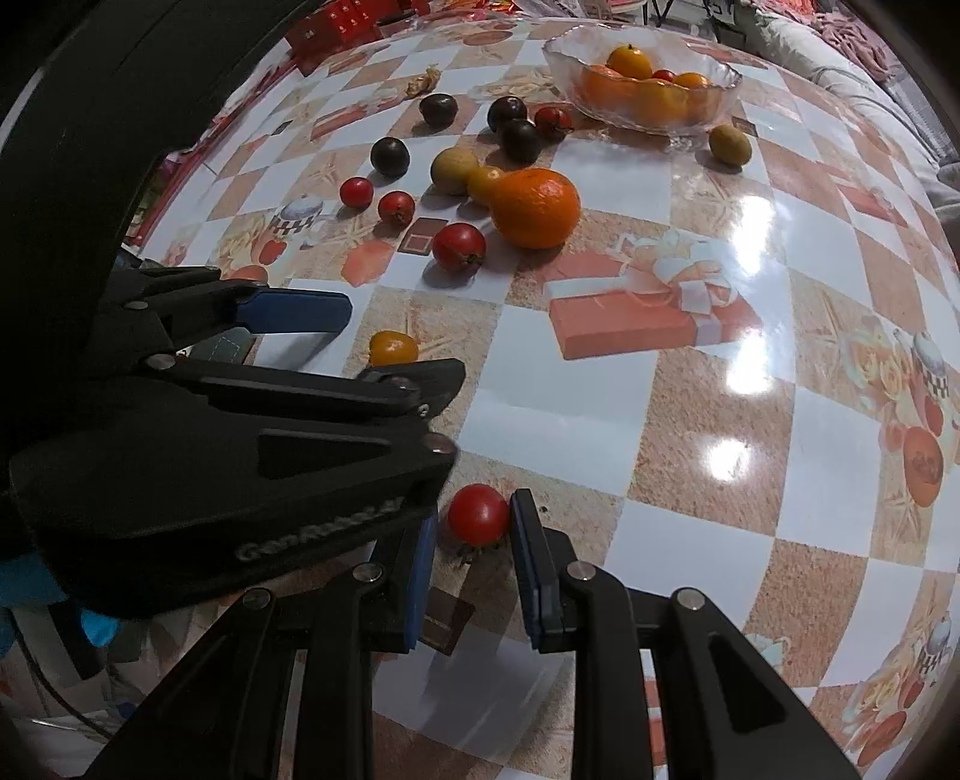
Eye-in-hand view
Input: quick q: the red tomato located at <478, 515> or the large orange mandarin located at <534, 209>, which is smaller in real life?
Output: the red tomato
Input: To reach the small orange tomato located at <391, 348> in this image, which way should the tan round fruit located at <455, 164> go vertically?
Output: down
Input: Where the red tomato located at <478, 515> currently is, that's where the large orange mandarin located at <534, 209> should go; what's the move in the camera's left/right, up/down and forward/back directions? Use inches.
Output: 0.9 in left, 4.5 in down, 0.5 in back
